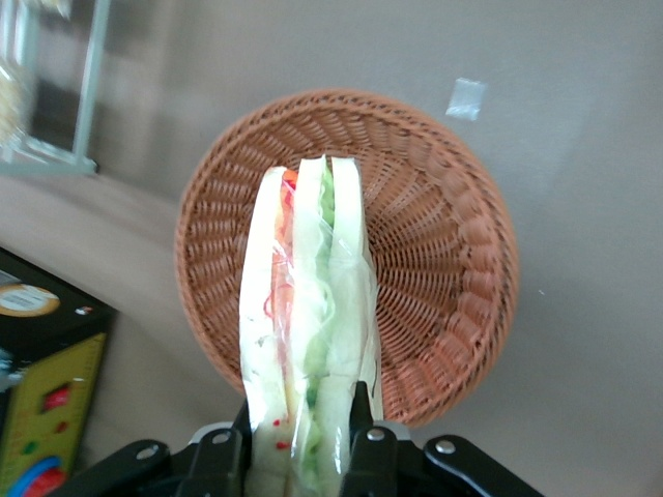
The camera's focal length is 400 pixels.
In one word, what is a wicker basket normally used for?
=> Storage
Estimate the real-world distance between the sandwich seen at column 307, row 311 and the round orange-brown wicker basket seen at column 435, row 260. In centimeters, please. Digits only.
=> 24.3
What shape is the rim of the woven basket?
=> The rim of the basket is round.
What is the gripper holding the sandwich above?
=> The sandwich is held above a wicker basket.
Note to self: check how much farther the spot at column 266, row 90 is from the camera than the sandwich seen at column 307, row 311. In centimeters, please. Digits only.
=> 24.5
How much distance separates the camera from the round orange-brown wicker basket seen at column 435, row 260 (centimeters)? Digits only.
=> 35.5
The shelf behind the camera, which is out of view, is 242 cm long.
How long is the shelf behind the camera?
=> The shelf behind the camera is 242 cm long.
